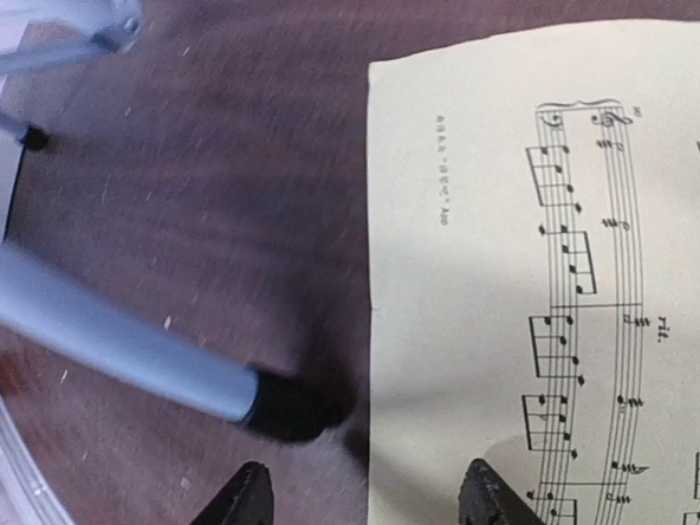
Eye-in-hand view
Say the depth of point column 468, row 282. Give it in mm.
It's 98 millimetres away.

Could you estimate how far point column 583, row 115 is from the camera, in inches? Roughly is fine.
The depth is 3 inches.

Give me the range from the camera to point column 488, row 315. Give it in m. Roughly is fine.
Maybe 0.09 metres.

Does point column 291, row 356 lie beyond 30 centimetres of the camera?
no

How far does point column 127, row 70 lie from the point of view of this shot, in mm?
About 189 millimetres from the camera.

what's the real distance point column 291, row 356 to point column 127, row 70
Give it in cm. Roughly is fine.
Looks like 19 centimetres.

